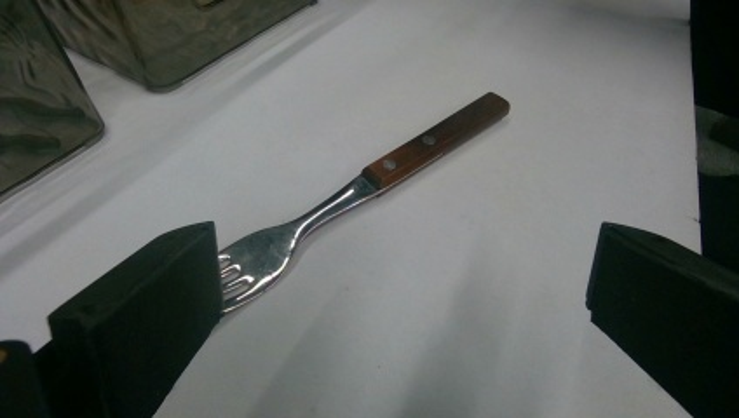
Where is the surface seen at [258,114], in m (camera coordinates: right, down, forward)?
(-0.057, -0.049, 0.195)

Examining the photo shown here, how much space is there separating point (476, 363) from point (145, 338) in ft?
0.344

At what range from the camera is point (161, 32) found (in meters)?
0.179

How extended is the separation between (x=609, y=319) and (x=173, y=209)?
15.2 cm

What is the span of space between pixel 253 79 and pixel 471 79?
0.431 feet

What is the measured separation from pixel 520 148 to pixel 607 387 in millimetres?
117

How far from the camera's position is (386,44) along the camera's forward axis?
0.251 m

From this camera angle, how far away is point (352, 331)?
0.131 metres

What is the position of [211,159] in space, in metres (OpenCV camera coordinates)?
(-0.072, -0.023, 0.173)

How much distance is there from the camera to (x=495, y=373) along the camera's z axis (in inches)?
5.02

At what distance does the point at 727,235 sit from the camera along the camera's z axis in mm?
178

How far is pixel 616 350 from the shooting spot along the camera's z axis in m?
0.137

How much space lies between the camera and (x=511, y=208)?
173 millimetres

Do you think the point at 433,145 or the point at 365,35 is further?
the point at 365,35

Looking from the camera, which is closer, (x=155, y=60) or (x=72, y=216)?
(x=72, y=216)

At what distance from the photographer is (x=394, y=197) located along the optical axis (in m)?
0.170

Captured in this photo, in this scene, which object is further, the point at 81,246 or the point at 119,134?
the point at 119,134
